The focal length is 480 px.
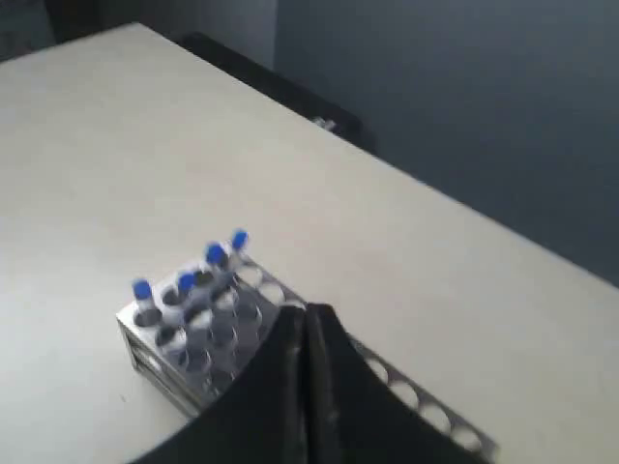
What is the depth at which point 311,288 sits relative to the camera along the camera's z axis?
1.658 feet

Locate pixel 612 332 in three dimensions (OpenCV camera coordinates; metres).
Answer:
(0.320, 0.127, 0.505)

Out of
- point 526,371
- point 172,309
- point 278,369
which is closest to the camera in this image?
point 278,369

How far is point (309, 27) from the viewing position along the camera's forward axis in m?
1.05

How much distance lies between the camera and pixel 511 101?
0.79m

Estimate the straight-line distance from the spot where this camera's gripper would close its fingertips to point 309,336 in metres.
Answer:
0.02

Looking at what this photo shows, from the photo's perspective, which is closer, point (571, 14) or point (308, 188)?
point (308, 188)

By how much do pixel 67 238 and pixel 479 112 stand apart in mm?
680

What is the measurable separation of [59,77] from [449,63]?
64.1 centimetres

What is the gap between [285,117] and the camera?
72.6 cm

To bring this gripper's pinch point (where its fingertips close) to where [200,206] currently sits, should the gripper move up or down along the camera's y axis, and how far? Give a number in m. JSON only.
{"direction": "up", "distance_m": 0.038}

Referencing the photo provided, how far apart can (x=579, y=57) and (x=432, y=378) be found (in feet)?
1.70

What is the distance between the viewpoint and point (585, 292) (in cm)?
54.0

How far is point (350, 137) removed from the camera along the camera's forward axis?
1.07 meters

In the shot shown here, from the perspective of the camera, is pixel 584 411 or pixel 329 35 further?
pixel 329 35

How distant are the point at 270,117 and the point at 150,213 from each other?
252 mm

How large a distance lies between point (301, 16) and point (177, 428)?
0.90 m

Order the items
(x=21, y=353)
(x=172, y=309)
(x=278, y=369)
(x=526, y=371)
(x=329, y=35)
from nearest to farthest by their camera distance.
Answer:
(x=278, y=369) → (x=172, y=309) → (x=21, y=353) → (x=526, y=371) → (x=329, y=35)

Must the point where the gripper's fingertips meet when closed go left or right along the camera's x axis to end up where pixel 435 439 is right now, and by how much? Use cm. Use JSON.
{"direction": "right", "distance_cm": 1.8}

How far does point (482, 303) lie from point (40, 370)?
0.43m

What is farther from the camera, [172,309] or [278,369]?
[172,309]

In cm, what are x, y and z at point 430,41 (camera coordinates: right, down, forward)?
(21.6, -30.1, 84.5)

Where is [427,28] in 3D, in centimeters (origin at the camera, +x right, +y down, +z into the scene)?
(20.8, -32.1, 83.9)

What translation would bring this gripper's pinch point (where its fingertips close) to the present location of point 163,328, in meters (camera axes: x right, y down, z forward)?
(-0.109, 0.056, 0.242)

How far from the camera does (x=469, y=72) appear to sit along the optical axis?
819mm

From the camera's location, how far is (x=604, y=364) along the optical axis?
1.563 ft

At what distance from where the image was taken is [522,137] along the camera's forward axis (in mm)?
809
